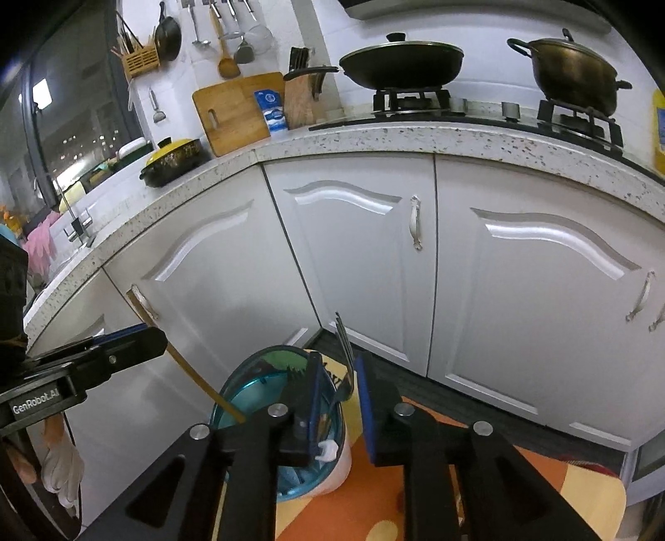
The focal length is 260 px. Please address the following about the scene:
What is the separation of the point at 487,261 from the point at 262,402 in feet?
1.331

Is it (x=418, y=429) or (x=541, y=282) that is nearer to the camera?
(x=418, y=429)

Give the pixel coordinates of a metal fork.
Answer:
(344, 390)

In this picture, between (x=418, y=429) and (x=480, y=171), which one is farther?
(x=480, y=171)

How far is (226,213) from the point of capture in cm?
57.3

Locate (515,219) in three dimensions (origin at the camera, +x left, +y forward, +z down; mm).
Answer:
(-276, 308, -117)

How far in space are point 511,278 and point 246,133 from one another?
92.9 cm

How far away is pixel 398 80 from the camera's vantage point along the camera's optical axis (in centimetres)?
42.8

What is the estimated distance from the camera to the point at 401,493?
20.5 centimetres

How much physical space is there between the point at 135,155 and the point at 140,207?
50.4 centimetres

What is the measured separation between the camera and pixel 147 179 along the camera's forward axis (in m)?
0.636

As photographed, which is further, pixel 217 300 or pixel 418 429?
pixel 217 300

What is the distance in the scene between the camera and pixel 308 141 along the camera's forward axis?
43.2 cm

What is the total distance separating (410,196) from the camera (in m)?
0.409

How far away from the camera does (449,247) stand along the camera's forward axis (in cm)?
42.8

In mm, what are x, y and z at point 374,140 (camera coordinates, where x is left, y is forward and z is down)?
(-63, 352, -248)

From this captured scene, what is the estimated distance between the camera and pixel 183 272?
0.533 metres

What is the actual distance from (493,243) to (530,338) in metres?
0.222
